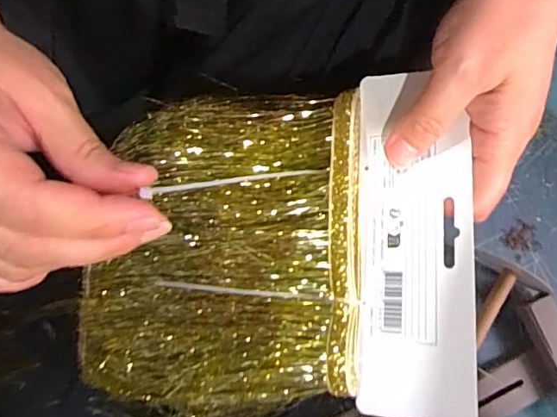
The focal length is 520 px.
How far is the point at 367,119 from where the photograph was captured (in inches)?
10.35

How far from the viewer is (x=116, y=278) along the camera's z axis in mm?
313

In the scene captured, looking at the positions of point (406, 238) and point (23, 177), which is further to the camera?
point (406, 238)

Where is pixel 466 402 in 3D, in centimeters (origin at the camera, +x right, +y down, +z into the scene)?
(8.0, 8.2, 22.0)

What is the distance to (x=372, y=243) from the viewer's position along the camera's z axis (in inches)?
10.05

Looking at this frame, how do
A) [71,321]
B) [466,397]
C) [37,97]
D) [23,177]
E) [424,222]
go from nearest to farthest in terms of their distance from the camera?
[23,177] → [37,97] → [466,397] → [424,222] → [71,321]

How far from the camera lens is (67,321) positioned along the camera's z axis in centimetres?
88.0

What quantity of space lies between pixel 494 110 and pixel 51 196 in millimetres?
180

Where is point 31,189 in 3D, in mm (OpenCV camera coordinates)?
(-79, -6, 171)

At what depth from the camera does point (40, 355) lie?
816 millimetres

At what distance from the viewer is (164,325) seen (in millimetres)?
287

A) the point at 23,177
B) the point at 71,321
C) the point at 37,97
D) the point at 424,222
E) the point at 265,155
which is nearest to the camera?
the point at 23,177

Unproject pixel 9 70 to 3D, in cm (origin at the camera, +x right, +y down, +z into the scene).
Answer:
(-9.9, -5.1, 19.4)

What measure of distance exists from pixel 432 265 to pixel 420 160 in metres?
0.051

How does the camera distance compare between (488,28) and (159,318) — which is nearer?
(488,28)

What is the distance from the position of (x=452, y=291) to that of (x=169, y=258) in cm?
14.7

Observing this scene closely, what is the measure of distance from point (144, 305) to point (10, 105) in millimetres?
138

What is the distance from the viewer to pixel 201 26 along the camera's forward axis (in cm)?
32.3

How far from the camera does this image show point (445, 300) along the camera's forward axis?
0.232 m

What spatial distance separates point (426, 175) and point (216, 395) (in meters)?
0.154

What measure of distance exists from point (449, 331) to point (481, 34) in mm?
129

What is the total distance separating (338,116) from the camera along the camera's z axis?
0.258 meters

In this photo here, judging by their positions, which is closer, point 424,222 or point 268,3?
point 424,222
